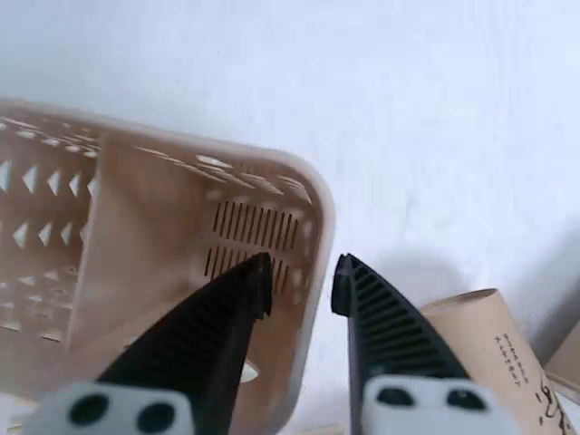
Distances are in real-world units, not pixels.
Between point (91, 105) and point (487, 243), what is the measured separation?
0.273 m

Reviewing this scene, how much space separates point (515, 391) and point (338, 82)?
0.193m

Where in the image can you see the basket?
(164,208)

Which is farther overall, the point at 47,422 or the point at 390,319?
the point at 390,319

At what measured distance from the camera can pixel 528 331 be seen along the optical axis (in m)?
0.244

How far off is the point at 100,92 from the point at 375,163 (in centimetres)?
19.2

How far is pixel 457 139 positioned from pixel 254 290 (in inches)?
7.11

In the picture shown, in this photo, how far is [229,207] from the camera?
24.7cm

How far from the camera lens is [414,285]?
0.822 ft

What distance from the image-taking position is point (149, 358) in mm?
89

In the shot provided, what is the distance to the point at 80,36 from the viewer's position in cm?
28.2

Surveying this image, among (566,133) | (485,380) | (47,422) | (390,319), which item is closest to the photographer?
(47,422)

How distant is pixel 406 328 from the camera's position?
0.327 ft

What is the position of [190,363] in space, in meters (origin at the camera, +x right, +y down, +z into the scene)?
(-0.023, 0.031, 0.088)

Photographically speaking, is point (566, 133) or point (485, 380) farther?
point (566, 133)

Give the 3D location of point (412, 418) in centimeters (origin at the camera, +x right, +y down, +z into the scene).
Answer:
(2.0, 3.5, 7.2)

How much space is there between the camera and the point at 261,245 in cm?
24.4

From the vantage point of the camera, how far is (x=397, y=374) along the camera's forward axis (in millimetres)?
84
